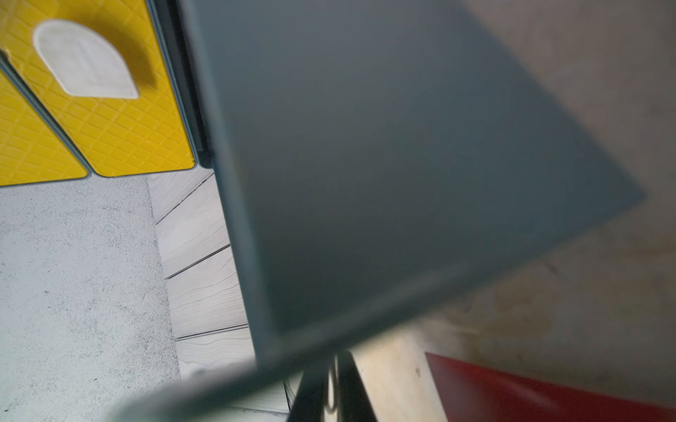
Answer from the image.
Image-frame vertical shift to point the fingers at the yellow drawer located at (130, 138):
up
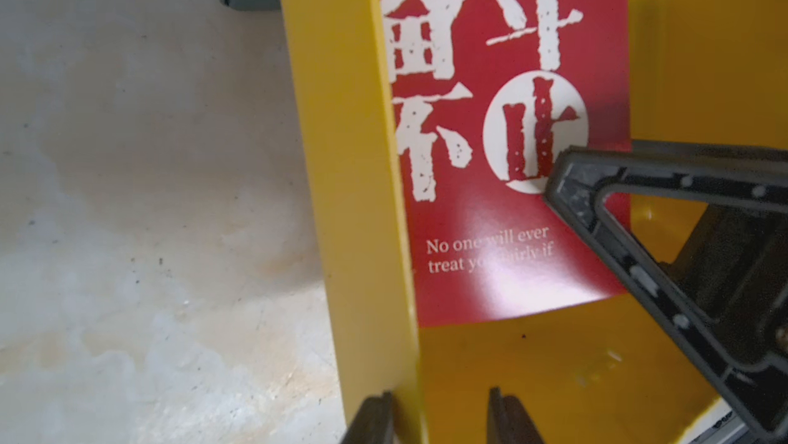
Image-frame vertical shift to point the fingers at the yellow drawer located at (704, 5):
up
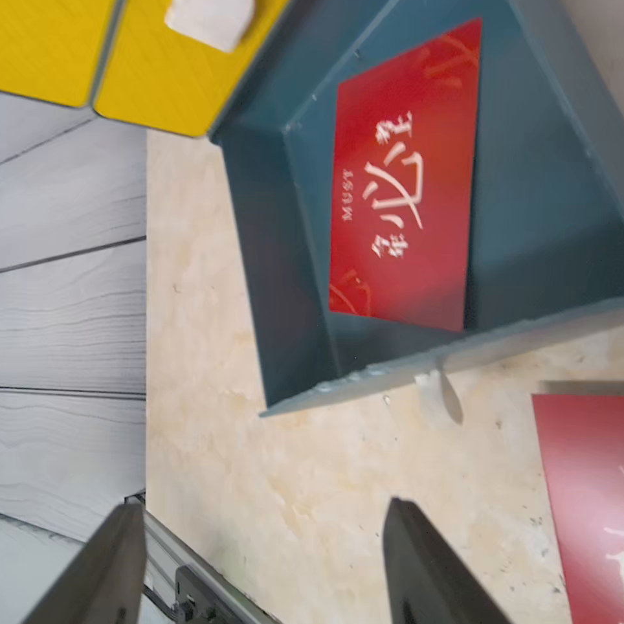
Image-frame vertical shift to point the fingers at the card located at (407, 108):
up
